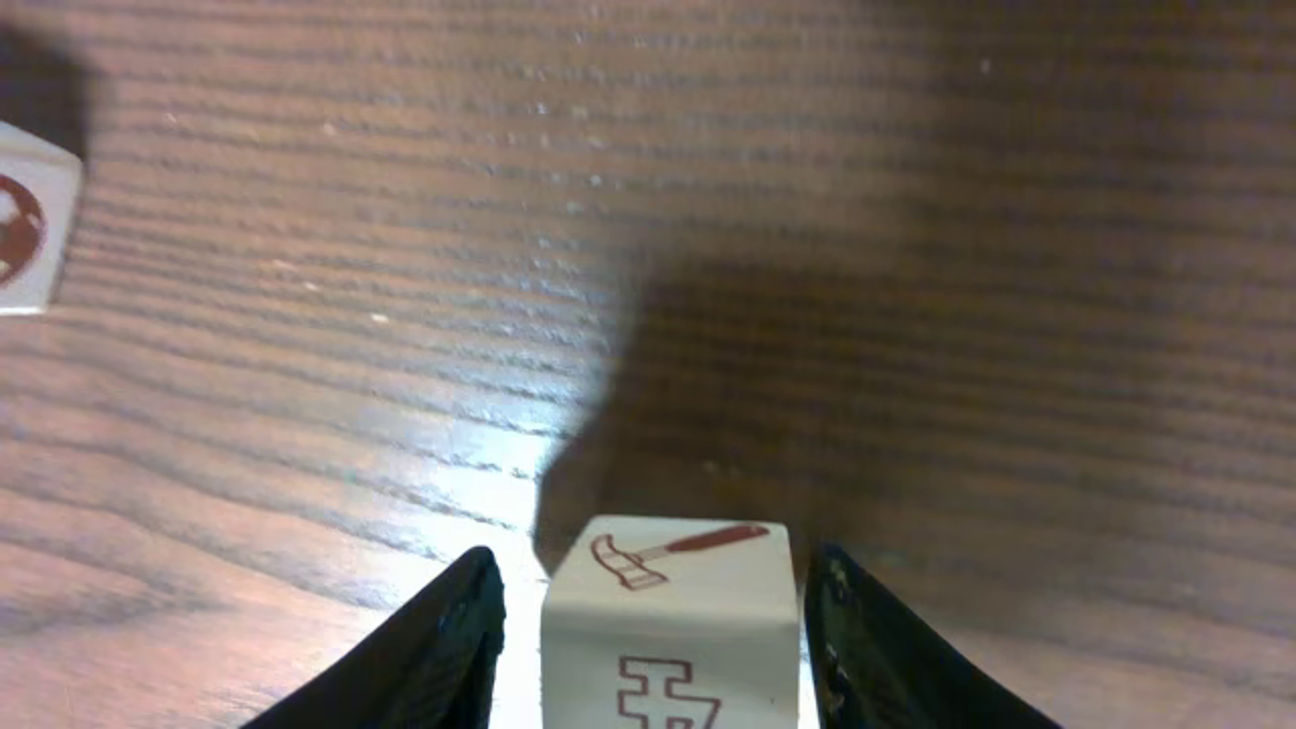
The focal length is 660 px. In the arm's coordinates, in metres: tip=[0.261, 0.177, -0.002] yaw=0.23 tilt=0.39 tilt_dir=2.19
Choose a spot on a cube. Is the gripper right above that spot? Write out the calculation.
Cube: pixel (31, 231)
Going straight down, the gripper lands at: (640, 602)
Offset right in the picture ≈ -0.105 m
Offset up in the picture ≈ 0.054 m
Picture right, in the arm's axes = (cos(yaw), sin(yaw)) = (cos(0.23), sin(0.23)) = (0.974, 0.228)
Picture up, in the arm's axes = (-sin(yaw), cos(yaw)) = (-0.228, 0.974)
Move = offset right × picture right + offset up × picture up = -0.105 × (0.974, 0.228) + 0.054 × (-0.228, 0.974) = (-0.115, 0.029) m
Target = tip + move = (0.261, 0.177) + (-0.115, 0.029) = (0.146, 0.206) m
Distance to move = √((-0.115)² + 0.029²) = 0.119 m
Lined up (within 0.02 m)? 0.119 ≥ 0.02, so no
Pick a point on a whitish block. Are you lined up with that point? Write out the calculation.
Whitish block: pixel (669, 628)
Going straight down, the gripper lands at: (640, 602)
Offset right in the picture ≈ 0.006 m
Offset up in the picture ≈ 0.004 m
Picture right, in the arm's axes = (cos(yaw), sin(yaw)) = (cos(0.23), sin(0.23)) = (0.974, 0.228)
Picture up, in the arm's axes = (-sin(yaw), cos(yaw)) = (-0.228, 0.974)
Move = offset right × picture right + offset up × picture up = 0.006 × (0.974, 0.228) + 0.004 × (-0.228, 0.974) = (0.005, 0.005) m
Target = tip + move = (0.261, 0.177) + (0.005, 0.005) = (0.266, 0.182) m
Distance to move = √(0.005² + 0.005²) = 0.007 m
Lined up (within 0.02 m)? 0.007 < 0.02, so yes
